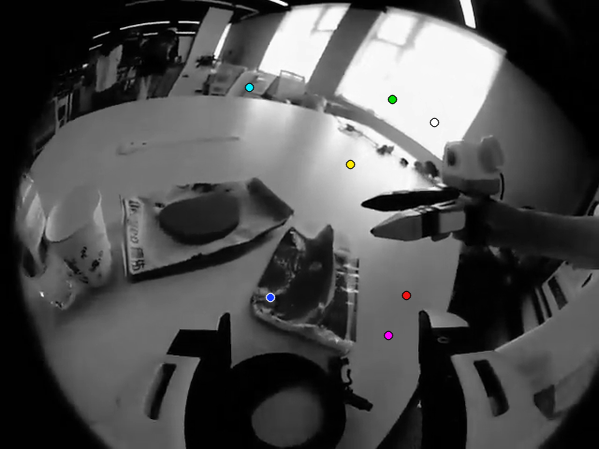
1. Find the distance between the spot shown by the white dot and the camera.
1691 millimetres
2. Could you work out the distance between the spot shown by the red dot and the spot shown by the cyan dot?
2001 millimetres
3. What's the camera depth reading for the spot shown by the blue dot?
178 millimetres
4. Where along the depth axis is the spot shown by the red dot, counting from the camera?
269 millimetres
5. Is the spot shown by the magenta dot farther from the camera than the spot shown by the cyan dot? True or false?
false
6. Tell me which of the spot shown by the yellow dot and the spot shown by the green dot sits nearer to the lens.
the spot shown by the yellow dot
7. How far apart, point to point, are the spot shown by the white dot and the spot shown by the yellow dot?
1918 millimetres
